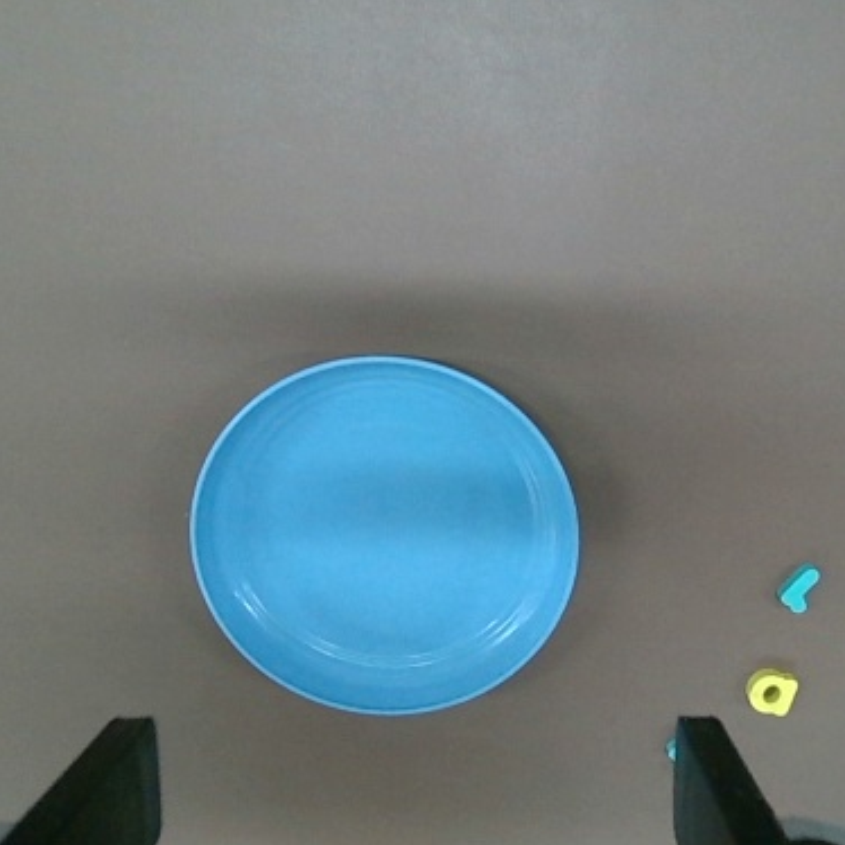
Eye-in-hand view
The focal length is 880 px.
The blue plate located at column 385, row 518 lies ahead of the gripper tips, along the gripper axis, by twelve inches.
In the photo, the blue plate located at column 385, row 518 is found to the left of the gripper.
